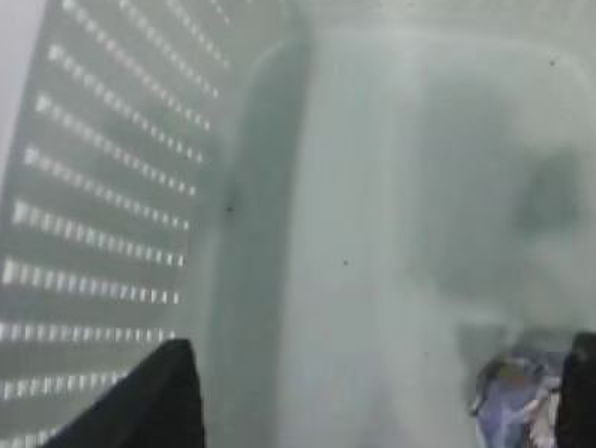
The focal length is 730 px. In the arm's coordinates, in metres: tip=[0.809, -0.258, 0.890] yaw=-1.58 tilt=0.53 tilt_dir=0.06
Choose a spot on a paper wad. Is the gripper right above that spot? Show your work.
Paper wad: pixel (520, 423)
Going straight down, the gripper lands at: (383, 323)
Gap right in the image ≈ 0.036 m
Gap up in the image ≈ -0.026 m
Image right, in the arm's axes = (cos(yaw), sin(yaw)) = (cos(-1.58), sin(-1.58)) = (-0.009, -1.000)
Image up, in the arm's axes = (-sin(yaw), cos(yaw)) = (1.000, -0.009)
Move = gap right · image right + gap up · image up = 0.036 · (-0.009, -1.000) + (-0.026) · (1.000, -0.009) = (-0.026, -0.036) m
New position = tip + move = (0.809, -0.258) + (-0.026, -0.036) = (0.783, -0.294) m
Distance to move = √((-0.026)² + (-0.036)²) = 0.044 m
Lined up (within 0.02 m)? 0.044 ≥ 0.02, so no
